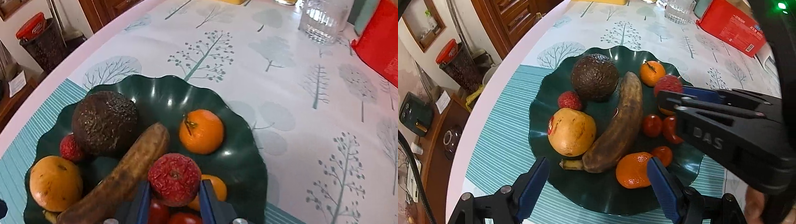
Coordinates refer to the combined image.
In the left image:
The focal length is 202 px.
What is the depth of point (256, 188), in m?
0.151
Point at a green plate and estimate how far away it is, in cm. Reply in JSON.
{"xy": [243, 169], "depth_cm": 16.6}
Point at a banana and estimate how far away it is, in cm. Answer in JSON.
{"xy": [114, 186], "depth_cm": 14.9}
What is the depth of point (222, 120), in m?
0.189
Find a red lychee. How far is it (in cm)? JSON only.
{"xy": [174, 180], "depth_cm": 11.1}
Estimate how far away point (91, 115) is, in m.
0.160
